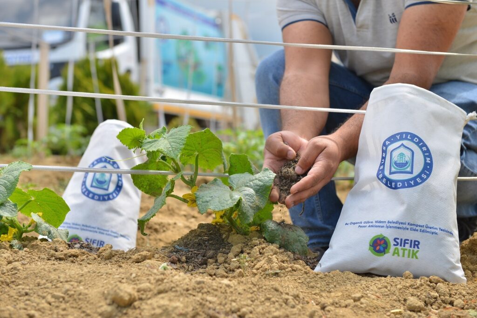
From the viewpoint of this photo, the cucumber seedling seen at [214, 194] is 46.3 inches away.
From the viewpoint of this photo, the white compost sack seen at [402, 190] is 46.1 inches away.
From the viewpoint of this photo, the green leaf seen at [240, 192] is 46.4 inches away.
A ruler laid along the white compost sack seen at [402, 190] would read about 11.6 inches.
